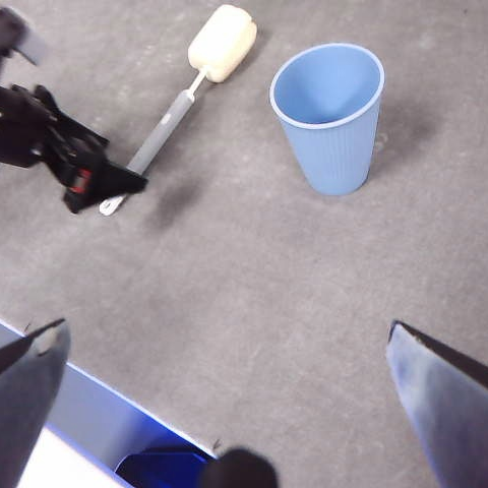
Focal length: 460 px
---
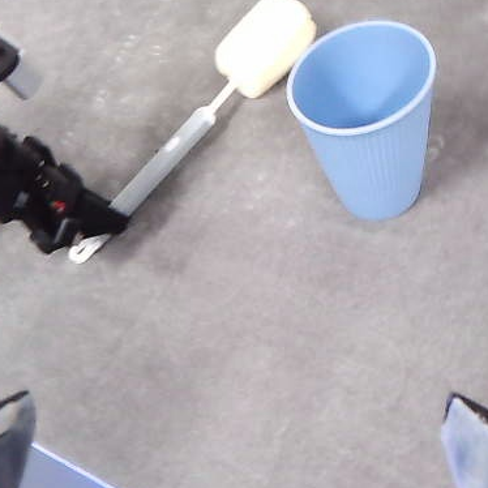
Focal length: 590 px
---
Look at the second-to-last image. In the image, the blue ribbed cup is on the right.
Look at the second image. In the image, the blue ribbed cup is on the right.
